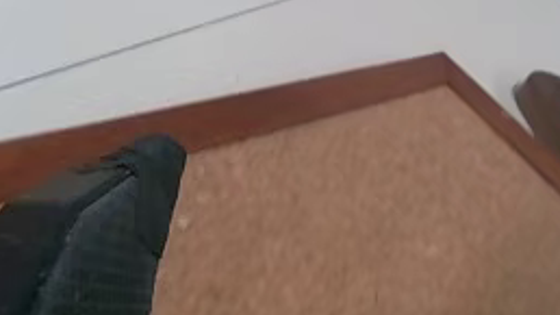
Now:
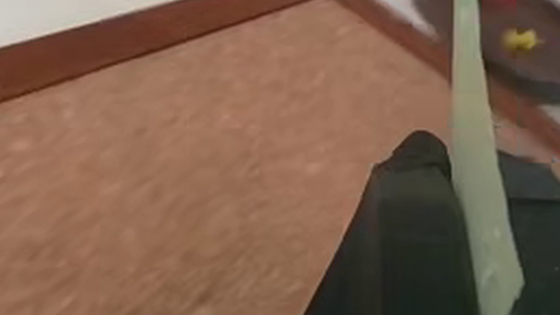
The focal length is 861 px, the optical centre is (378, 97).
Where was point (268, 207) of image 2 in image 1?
[396, 282]
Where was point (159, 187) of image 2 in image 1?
[311, 251]
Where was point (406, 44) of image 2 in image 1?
[512, 142]
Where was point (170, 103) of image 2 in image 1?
[319, 173]
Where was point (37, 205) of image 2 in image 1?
[218, 252]
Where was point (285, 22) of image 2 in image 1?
[412, 108]
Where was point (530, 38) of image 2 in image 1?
out of view
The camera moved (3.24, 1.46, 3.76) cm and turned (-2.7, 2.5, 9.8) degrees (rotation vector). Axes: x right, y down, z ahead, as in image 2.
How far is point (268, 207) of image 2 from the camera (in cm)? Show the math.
In image 1: (396, 282)
Lens distortion: small
With the camera's turn undone = (396, 282) rotated by (2.7, -2.5, -9.8) degrees = (386, 238)
Disparity in x = 386 - 268 = 118 px
Pixels from centre = 386 - 378 = 8 px
Depth = (focal length × move right - pixels from centre × move ahead) / disparity = (861 × 3.24 - 8 × 3.76) / 118 = (2789.64 - 30.08) / 118 = 2759.56 / 118 = 23.4 cm
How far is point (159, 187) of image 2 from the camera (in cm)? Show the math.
In image 1: (311, 251)
Lens distortion: small
With the camera's turn undone = (311, 251) rotated by (2.7, -2.5, -9.8) degrees = (298, 222)
Disparity in x = 298 - 159 = 139 px
Pixels from centre = 298 - 378 = -80 px
Depth = (focal length × move right - pixels from centre × move ahead) / disparity = (861 × 3.24 - (-80) × 3.76) / 139 = (2789.64 - (-300.8)) / 139 = 3090.44 / 139 = 22.2 cm
